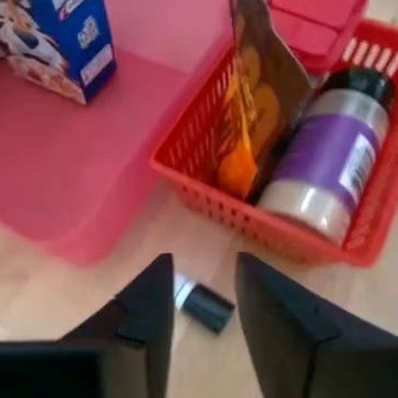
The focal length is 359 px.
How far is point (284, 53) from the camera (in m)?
0.147
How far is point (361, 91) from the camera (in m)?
0.201
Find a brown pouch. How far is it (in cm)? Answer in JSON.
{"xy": [256, 105], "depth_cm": 15.5}
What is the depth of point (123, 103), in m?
0.266
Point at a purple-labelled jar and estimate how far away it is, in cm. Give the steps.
Pixel: (328, 166)
Endpoints: (295, 127), (372, 165)
Size in pixels = √((372 − 295)² + (165 − 127)²) = 86 px
Actual size ≈ 4.5 cm
Depth = focal length × actual size ÷ size in pixels = 359 × 4.5 ÷ 86 = 18.8 cm
